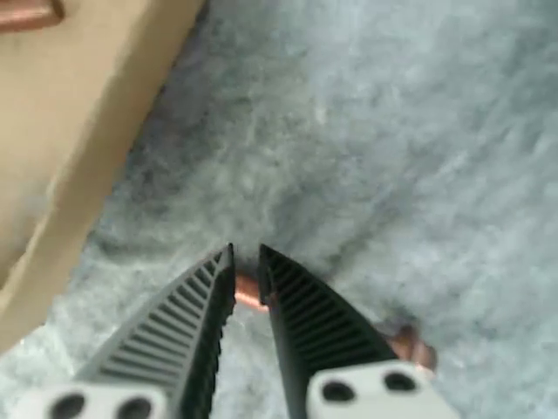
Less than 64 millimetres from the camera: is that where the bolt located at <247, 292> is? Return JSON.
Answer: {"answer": false}
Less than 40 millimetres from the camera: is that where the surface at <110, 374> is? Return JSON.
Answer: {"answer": false}
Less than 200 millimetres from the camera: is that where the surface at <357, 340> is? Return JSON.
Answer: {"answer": true}
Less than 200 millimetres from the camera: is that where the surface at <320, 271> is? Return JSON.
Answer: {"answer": true}
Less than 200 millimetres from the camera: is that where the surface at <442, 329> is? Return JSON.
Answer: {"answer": true}
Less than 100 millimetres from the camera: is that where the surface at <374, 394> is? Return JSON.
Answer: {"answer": true}
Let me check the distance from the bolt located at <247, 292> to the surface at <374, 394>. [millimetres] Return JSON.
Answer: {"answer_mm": 64}
